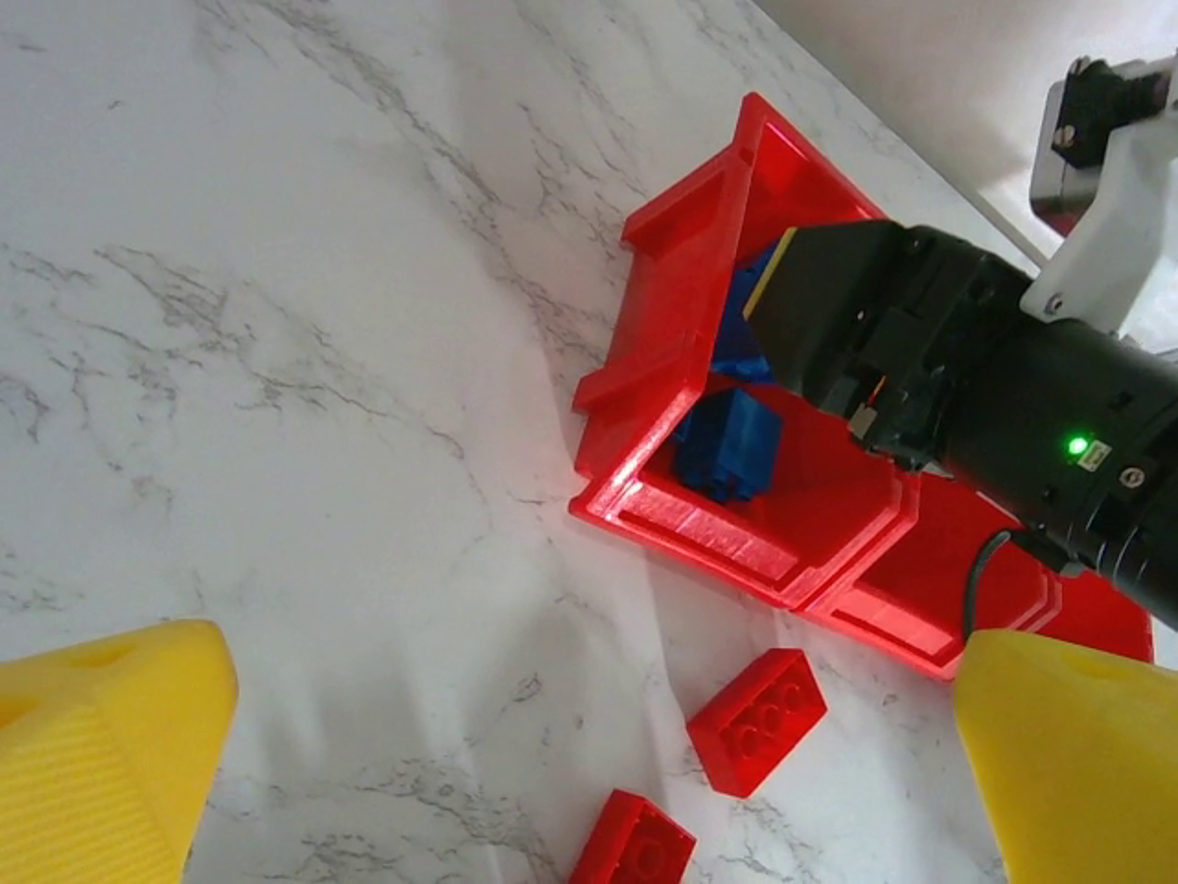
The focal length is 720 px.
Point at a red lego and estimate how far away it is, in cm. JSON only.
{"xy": [755, 722], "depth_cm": 30.4}
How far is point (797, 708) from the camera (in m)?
0.315
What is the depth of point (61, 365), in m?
0.207
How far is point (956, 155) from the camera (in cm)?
55.6
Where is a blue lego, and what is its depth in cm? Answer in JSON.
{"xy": [739, 358], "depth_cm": 31.2}
